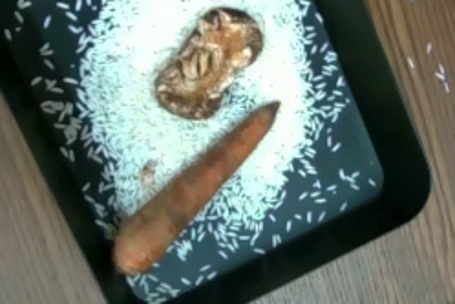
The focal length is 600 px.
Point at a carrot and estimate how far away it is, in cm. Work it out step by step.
Location: (148, 233)
Opposite edges: (117, 265), (278, 103)
Size in pixels = √((278 − 117)² + (265 − 103)²) = 228 px
Real size ≈ 12.5 cm
Distance = focal length × real size / size in pixels = 600 × 12.5 / 228 = 32.9 cm
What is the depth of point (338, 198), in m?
0.358
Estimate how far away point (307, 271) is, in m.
0.329
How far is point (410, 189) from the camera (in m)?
0.339
